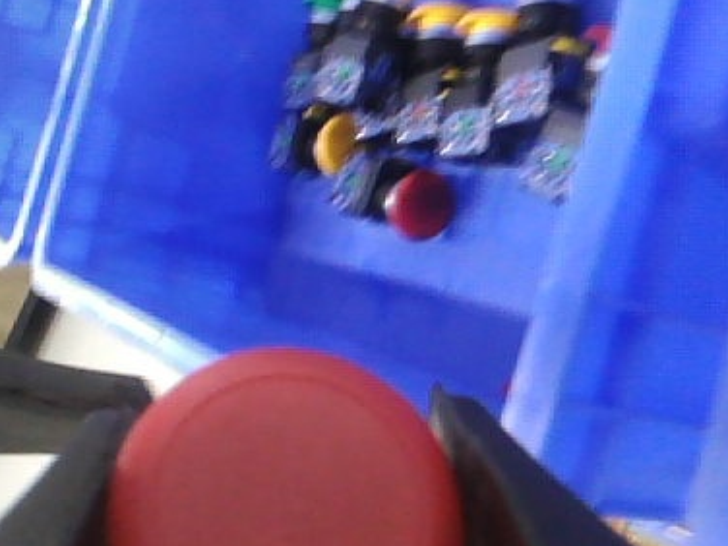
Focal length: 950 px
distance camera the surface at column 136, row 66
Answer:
about 58.2 cm
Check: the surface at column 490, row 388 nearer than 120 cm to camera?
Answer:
yes
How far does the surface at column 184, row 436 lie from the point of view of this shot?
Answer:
about 10.1 cm
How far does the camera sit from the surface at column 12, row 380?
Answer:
about 16.4 cm
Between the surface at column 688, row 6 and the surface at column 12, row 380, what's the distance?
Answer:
about 17.5 cm
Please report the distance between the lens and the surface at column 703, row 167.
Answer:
about 25.2 cm
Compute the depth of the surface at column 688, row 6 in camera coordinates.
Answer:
about 23.4 cm
